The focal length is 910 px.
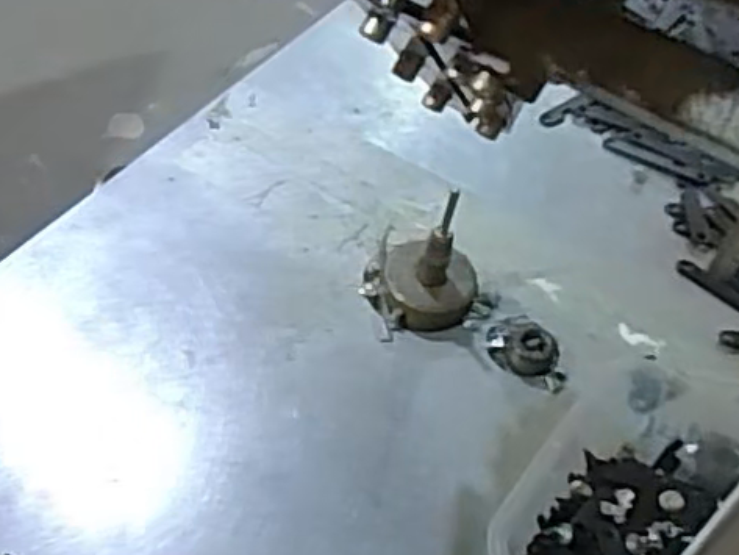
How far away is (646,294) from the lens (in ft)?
1.396

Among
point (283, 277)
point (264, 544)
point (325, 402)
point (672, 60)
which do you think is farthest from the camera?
point (283, 277)

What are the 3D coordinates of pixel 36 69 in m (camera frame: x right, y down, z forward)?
(-0.633, -0.399, 1.666)

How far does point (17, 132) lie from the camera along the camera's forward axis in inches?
63.04

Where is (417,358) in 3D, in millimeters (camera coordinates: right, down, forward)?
(19, 34, 385)

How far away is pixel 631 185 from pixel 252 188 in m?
0.184

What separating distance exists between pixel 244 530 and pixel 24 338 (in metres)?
0.124

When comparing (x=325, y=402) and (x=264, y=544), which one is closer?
(x=264, y=544)

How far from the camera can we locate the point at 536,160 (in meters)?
0.473

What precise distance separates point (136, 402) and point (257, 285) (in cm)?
7.7

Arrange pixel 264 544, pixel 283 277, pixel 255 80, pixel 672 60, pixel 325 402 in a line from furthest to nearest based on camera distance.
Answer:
pixel 255 80 → pixel 283 277 → pixel 325 402 → pixel 264 544 → pixel 672 60

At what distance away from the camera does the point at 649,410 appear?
0.380 metres

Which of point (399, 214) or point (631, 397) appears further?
point (399, 214)

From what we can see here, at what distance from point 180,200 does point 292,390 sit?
0.382 ft

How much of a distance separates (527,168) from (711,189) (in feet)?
0.283

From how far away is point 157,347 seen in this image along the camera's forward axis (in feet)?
1.206

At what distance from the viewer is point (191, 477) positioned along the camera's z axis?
335 millimetres

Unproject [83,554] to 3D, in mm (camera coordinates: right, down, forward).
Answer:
(-101, 98, 308)

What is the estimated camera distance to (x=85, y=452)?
333mm

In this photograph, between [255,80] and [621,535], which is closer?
[621,535]

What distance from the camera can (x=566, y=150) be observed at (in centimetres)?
48.3

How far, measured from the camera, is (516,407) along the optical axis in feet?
1.230

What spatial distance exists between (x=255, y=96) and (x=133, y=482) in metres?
0.228
